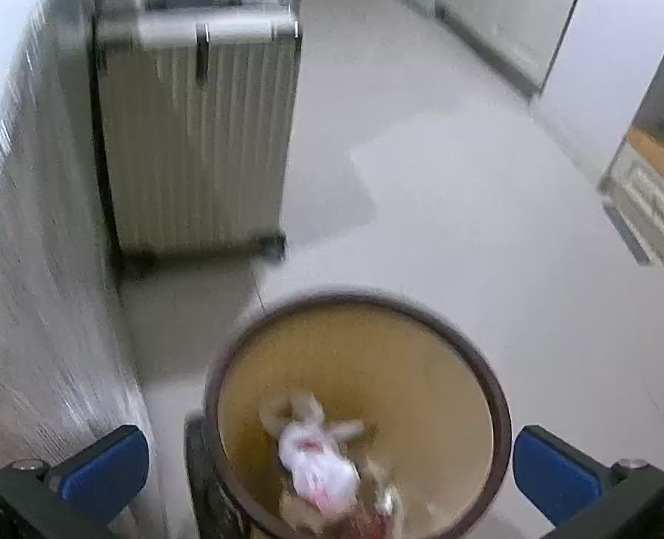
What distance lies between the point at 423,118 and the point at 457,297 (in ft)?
2.48

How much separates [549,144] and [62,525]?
6.320 ft

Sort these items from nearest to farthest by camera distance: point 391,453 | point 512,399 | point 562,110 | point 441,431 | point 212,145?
1. point 441,431
2. point 391,453
3. point 212,145
4. point 512,399
5. point 562,110

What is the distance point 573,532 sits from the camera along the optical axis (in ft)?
0.22

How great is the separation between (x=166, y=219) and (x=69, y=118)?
0.59 meters

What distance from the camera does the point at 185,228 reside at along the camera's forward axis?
42.06 inches

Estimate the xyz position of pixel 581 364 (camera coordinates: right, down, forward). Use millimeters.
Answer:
(556, 205, 1130)

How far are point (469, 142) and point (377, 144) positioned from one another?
0.31 m

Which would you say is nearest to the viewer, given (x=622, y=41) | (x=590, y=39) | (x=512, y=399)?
(x=512, y=399)

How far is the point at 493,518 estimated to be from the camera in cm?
86.5

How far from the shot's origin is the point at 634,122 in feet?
4.80

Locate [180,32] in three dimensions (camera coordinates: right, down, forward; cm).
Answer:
(-23.2, -37.0, 78.2)

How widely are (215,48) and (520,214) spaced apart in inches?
38.51

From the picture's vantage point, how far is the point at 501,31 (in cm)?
199.2

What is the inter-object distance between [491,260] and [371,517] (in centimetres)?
93.1

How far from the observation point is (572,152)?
5.683ft

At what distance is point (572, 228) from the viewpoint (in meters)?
1.46

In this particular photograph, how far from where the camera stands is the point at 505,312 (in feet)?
3.95

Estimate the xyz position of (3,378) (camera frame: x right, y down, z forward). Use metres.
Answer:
(-0.112, 0.036, 0.162)

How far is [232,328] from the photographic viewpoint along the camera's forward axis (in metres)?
1.06

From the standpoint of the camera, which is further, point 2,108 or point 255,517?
point 255,517

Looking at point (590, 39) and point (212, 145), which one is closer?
point (212, 145)

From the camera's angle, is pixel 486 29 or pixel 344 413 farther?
pixel 486 29
